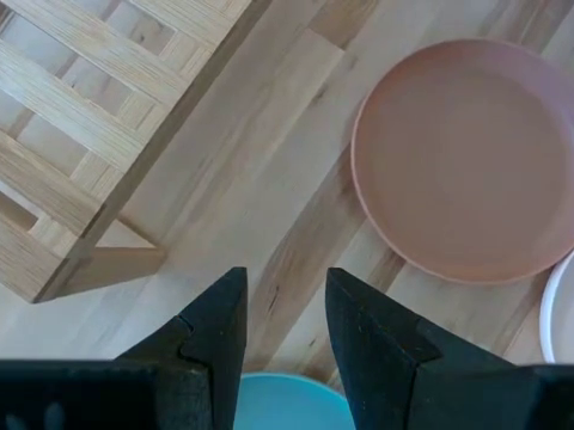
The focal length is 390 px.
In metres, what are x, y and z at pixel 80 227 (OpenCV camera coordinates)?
(-0.072, 0.004, 0.129)

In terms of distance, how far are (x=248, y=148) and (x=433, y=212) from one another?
0.154 metres

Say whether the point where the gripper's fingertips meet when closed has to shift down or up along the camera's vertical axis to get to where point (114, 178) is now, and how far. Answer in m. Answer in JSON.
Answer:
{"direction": "up", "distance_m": 0.033}

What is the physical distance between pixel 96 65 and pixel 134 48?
0.050ft

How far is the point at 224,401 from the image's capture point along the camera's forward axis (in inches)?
2.69

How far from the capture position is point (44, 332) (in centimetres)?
28.3

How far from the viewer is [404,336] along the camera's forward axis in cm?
6.9

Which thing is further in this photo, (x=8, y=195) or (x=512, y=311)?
(x=512, y=311)

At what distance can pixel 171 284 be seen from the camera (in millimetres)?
294

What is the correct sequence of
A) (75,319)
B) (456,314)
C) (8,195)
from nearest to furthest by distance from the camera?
(8,195)
(75,319)
(456,314)

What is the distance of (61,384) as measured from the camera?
3.3cm

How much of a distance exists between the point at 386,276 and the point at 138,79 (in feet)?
0.771

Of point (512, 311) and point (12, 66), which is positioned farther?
point (512, 311)

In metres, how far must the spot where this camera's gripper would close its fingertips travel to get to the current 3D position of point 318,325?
0.201

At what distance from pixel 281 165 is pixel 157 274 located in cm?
13.0

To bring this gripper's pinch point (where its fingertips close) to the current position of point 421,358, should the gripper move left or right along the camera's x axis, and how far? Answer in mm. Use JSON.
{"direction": "right", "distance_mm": 20}

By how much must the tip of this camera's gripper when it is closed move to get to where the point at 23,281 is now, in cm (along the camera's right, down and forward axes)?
(-9.2, 0.3, 1.6)

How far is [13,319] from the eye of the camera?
0.282 meters

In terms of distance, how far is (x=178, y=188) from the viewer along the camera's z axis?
0.990ft

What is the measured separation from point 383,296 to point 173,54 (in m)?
0.110

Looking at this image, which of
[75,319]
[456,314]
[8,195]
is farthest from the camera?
[456,314]

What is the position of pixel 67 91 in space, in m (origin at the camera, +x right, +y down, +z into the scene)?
(-0.079, -0.045, 0.133)

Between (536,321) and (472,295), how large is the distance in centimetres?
5.2

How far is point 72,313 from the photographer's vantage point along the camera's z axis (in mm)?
286

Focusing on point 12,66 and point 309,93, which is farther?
point 309,93

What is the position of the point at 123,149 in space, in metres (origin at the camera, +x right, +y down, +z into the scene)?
(-0.058, -0.023, 0.133)

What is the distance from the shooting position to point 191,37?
0.139m
